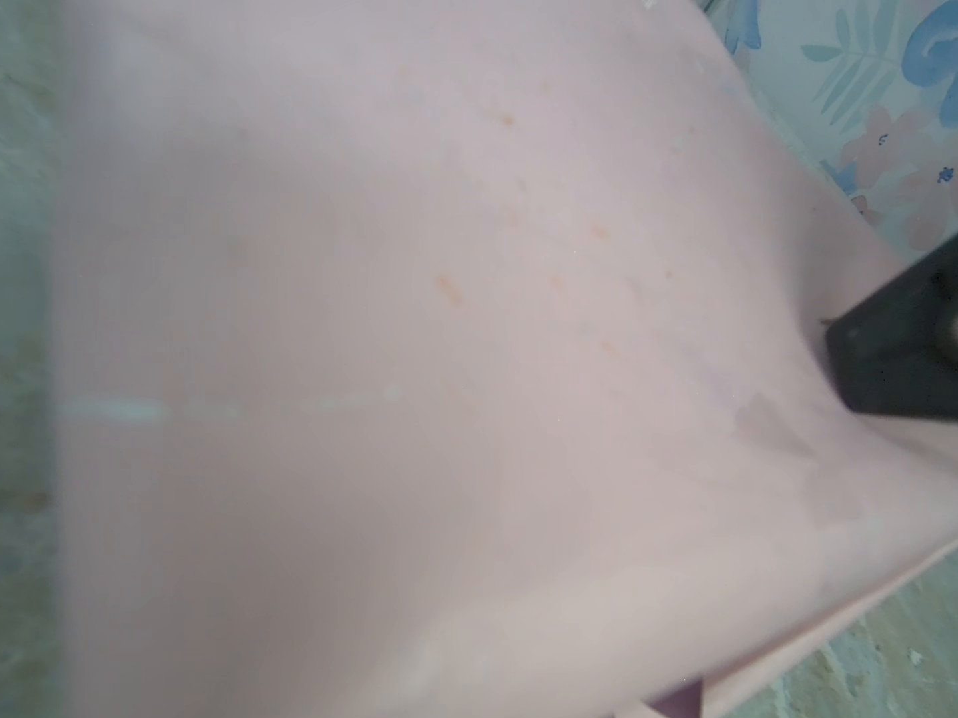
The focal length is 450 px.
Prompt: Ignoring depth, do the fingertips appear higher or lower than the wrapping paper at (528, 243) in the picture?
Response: In the picture, the fingertips appear lower than the wrapping paper at (528, 243).

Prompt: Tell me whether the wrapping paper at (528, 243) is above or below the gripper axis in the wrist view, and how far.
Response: Shift 8.0 cm up to line up.

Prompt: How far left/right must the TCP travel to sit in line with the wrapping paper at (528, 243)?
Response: Maybe 0.4 cm right.

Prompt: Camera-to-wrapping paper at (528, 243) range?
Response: Around 5.4 cm.

